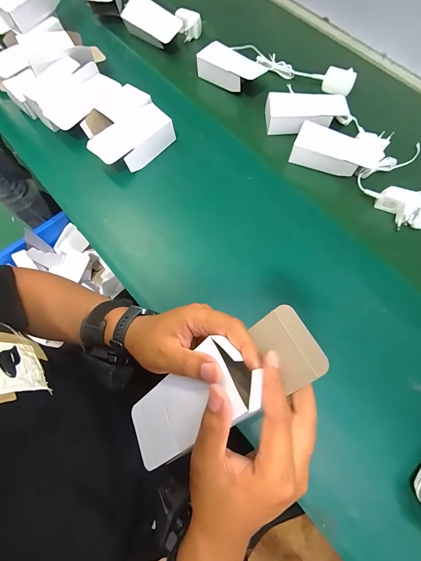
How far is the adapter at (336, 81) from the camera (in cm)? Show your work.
Endpoints: (323, 78), (354, 83)
Physical size: about 6.8 cm
Size in the image = sqrt((354 - 323)^2 + (83 - 78)^2) = 31 px
Focal length: about 260 px
Distance from the camera = focal length * physical size / size in the image = 260 * 6.8 / 31 = 57.0 cm
